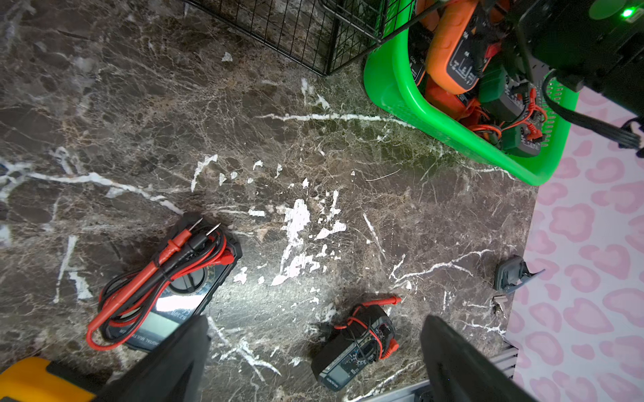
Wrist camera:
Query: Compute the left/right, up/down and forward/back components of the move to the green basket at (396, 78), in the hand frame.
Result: Shift 7.5 cm to the right, 8.8 cm up and 16.7 cm forward.
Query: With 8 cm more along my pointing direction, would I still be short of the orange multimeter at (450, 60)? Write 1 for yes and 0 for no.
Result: 1
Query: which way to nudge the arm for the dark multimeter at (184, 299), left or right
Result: Left, no doubt.
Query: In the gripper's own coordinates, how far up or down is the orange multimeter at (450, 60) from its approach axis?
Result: The up/down offset of the orange multimeter at (450, 60) from the tool axis, in the gripper frame, is 10.3 cm up.
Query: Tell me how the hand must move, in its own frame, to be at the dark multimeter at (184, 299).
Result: Using the gripper's own axes, the move from the fingertips to the dark multimeter at (184, 299) is 11.9 cm to the left, 8.2 cm down and 8.5 cm forward.
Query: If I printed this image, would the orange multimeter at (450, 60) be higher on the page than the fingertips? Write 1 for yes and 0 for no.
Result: 1.
